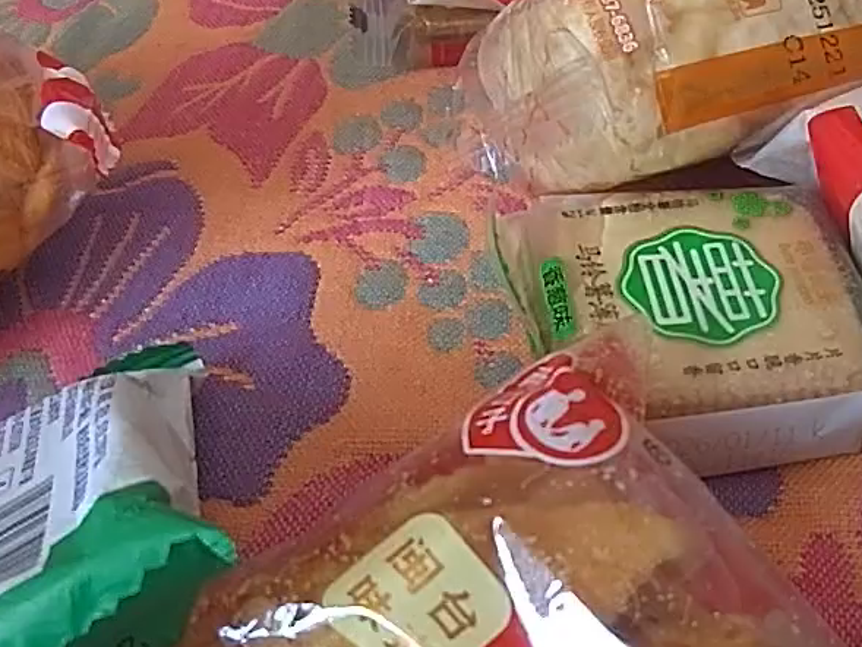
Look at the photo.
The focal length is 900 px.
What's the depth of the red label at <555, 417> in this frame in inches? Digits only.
3.6
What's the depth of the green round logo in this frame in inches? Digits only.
5.1
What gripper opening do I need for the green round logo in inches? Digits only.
0.9
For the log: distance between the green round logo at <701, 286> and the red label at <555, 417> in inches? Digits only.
1.9
